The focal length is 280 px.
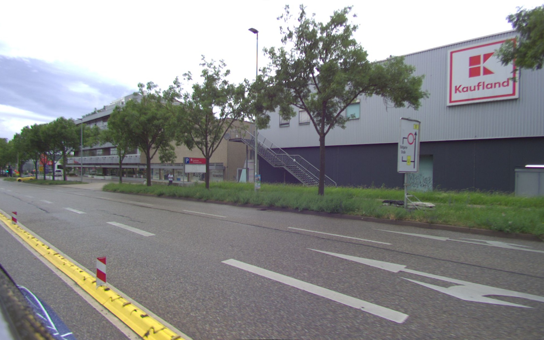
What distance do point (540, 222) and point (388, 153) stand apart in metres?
17.1

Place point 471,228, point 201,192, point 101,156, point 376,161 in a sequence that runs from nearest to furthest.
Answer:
point 471,228 < point 201,192 < point 376,161 < point 101,156

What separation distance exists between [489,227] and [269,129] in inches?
1022

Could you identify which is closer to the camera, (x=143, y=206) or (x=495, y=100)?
(x=143, y=206)

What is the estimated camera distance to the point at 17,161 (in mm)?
72881

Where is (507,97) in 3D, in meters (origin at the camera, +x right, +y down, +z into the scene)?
(15.89, -4.58, 18.72)

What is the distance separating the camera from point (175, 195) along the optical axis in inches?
768

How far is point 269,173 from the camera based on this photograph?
3265 centimetres

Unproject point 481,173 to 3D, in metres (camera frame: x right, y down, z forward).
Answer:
(14.98, 0.32, 19.80)

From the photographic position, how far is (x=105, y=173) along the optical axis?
247 feet

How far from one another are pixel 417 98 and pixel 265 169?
22966mm

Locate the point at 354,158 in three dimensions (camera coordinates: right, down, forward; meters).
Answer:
(7.93, -0.92, 25.94)

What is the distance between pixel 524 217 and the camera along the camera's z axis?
7.67 metres

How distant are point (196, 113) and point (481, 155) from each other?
789 inches

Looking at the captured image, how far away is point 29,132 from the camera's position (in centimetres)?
5218

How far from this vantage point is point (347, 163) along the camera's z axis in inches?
1039

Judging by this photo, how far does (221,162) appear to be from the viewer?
141ft

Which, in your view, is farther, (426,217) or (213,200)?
(213,200)

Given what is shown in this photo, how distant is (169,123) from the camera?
65.9 ft

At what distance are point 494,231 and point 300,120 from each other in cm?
2312

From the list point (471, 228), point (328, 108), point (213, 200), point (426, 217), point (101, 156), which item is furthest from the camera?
point (101, 156)

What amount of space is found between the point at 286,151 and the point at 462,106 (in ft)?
53.8

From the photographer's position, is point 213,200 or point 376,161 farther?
point 376,161
